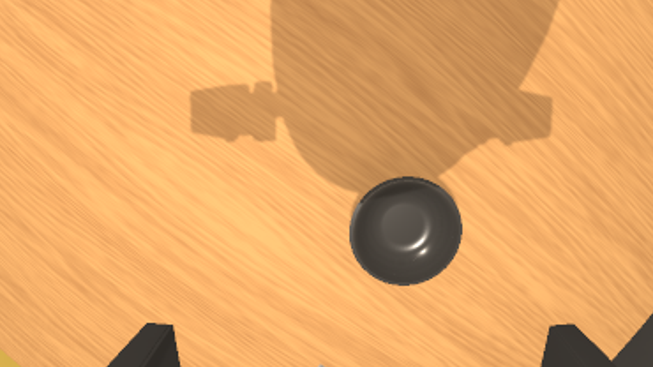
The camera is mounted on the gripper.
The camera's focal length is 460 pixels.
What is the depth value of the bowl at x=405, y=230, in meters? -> approximately 0.401m
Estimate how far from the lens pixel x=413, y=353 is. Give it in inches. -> approximately 16.9in
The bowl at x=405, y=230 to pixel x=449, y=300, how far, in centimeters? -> approximately 8.6cm
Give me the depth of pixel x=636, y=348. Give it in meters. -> approximately 0.601m
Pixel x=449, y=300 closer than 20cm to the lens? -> no
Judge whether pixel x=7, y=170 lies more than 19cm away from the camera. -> yes
